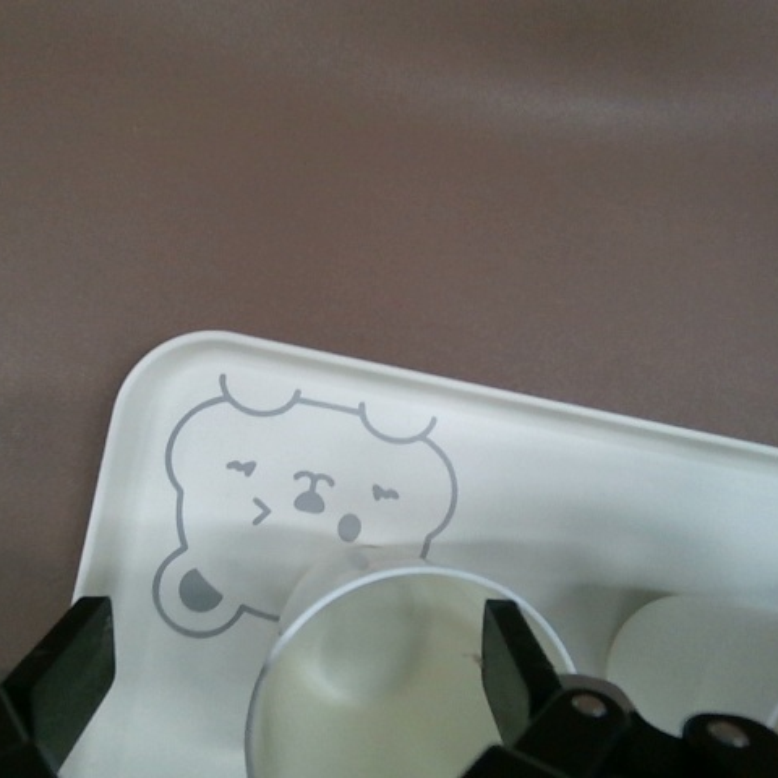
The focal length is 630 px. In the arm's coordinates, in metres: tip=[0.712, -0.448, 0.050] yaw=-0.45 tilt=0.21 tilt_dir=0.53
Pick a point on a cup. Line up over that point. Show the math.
Cup: at (370, 689)
Going straight down, the gripper lands at: (296, 623)
Error right in the image: about 0.027 m
Error up in the image: about -0.035 m
Image right, in the arm's axes = (cos(yaw), sin(yaw)) = (cos(-0.45), sin(-0.45)) = (0.900, -0.435)
Image up, in the arm's axes = (-sin(yaw), cos(yaw)) = (0.435, 0.900)
Move = error right * image right + error up * image up = 0.027 * (0.900, -0.435) + (-0.035) * (0.435, 0.900) = (0.009, -0.043) m
New position = tip + move = (0.712, -0.448) + (0.009, -0.043) = (0.721, -0.491) m
Length of the move = sqrt(0.009^2 + (-0.043)^2) = 0.044 m
Lined up before moving (within 0.02 m)? 0.044 >= 0.02, so no
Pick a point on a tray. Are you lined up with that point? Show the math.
Tray: at (258, 454)
Going straight down, the gripper lands at: (296, 623)
Error right in the image: about -0.011 m
Error up in the image: about 0.047 m
Image right, in the arm's axes = (cos(yaw), sin(yaw)) = (cos(-0.45), sin(-0.45)) = (0.900, -0.435)
Image up, in the arm's axes = (-sin(yaw), cos(yaw)) = (0.435, 0.900)
Move = error right * image right + error up * image up = -0.011 * (0.900, -0.435) + 0.047 * (0.435, 0.900) = (0.011, 0.047) m
New position = tip + move = (0.712, -0.448) + (0.011, 0.047) = (0.723, -0.401) m
Length of the move = sqrt(0.011^2 + 0.047^2) = 0.048 m
Lined up (within 0.02 m)? 0.048 >= 0.02, so no
